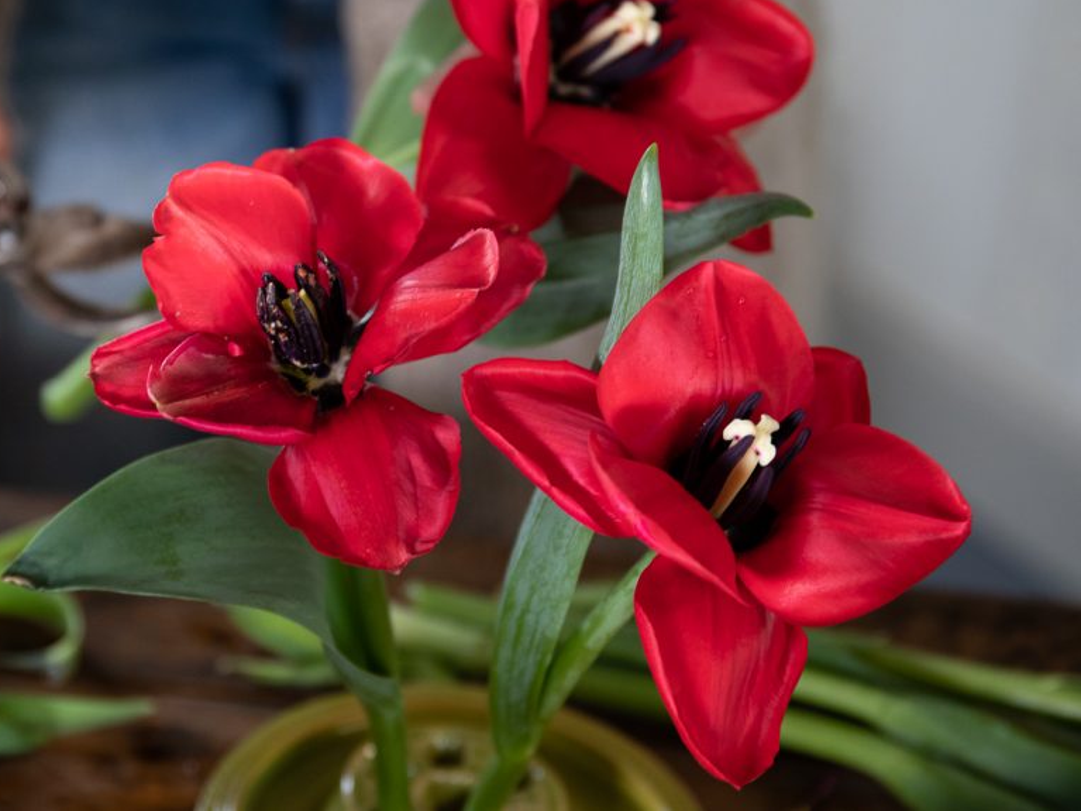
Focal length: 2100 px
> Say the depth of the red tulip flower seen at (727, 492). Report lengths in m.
0.428 meters.
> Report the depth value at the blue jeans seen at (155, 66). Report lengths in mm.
939 millimeters.
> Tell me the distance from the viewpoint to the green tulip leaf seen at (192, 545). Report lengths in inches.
17.5 inches.
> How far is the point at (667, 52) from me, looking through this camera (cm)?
48.0 centimeters.
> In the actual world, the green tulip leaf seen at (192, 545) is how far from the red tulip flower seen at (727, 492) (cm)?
11.2 centimeters.
